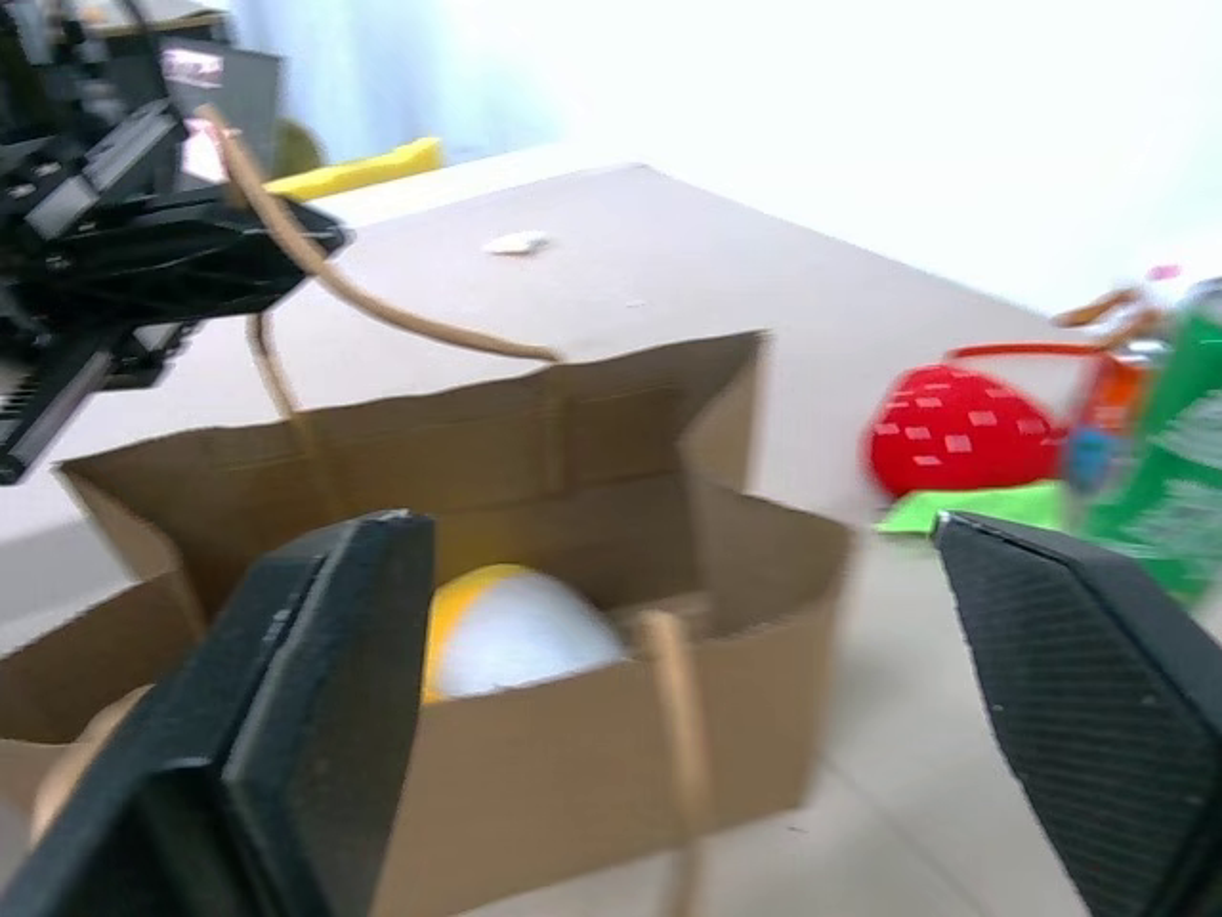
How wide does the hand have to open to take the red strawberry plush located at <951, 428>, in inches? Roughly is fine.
3 inches.
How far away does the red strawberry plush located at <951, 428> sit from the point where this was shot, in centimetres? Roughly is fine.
34 centimetres.
